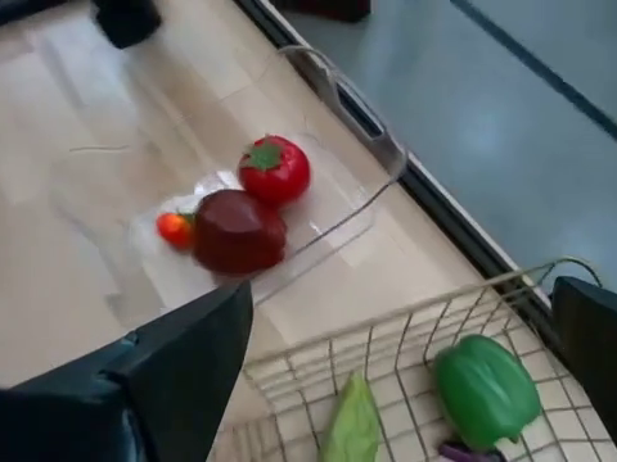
When shrinking the frame from the right edge only, which survives the crop longest, the red tomato-like fruit located at <275, 170> or the green pepper located at <486, 388>?

The red tomato-like fruit

To tap the dark red apple on the edge nearest to the gripper, which edge should the gripper aim for, right or left as seen by the camera?

Right

If the image were displayed upside down on a monitor, which of the green pepper located at <486, 388> or the dark red apple would a viewer see further up the screen?

The green pepper

If the gripper and the dark red apple were listed in the camera's left-to-right order, would the dark red apple come last?

No

A curtain drawn across the picture starting from the right side would cover which first, the red tomato-like fruit located at <275, 170> or the green pepper located at <486, 388>?

The green pepper

